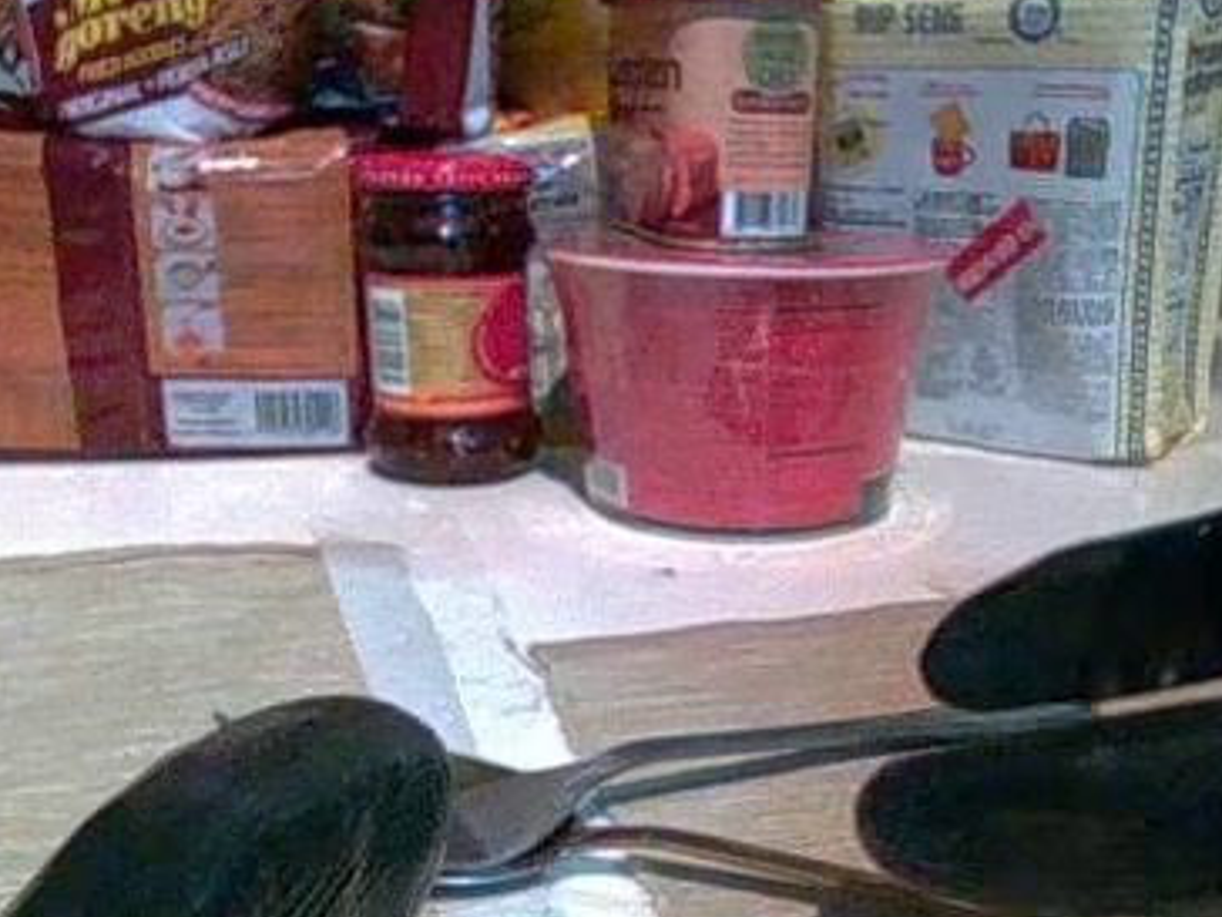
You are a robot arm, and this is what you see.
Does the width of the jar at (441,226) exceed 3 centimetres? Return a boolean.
true
